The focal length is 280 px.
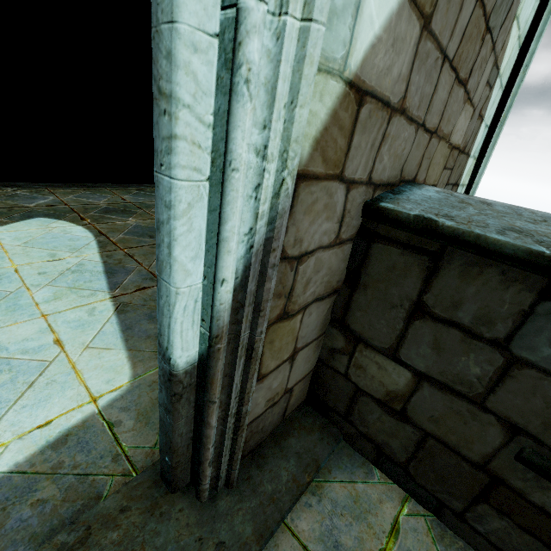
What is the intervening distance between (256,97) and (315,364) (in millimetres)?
1733

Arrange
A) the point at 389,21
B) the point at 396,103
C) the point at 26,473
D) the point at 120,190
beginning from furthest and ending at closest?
the point at 120,190
the point at 26,473
the point at 396,103
the point at 389,21

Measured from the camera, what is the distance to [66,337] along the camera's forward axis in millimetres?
2406

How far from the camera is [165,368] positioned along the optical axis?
3.68ft

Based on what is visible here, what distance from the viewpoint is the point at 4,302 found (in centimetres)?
266

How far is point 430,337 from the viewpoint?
4.68ft

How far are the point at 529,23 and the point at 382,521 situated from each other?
4300mm

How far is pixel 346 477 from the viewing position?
1769 mm

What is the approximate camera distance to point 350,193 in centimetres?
131

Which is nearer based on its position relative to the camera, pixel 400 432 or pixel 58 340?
pixel 400 432

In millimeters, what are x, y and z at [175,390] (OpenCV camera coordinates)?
(-414, 475, 1138)

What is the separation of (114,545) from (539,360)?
2.06m

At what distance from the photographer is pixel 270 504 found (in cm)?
152

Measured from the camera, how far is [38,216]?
465 cm

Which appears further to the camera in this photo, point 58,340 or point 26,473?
point 58,340

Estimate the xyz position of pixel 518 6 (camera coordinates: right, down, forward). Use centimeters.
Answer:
(189, -209, 214)

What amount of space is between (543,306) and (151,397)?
7.64ft

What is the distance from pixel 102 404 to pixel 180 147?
1.96 meters

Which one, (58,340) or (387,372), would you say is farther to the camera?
(58,340)

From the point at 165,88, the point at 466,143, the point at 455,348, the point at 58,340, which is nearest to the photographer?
the point at 165,88

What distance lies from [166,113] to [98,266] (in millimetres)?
3477

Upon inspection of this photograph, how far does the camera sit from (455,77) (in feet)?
5.57

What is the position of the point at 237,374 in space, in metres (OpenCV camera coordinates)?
(-0.16, 0.42, 1.15)
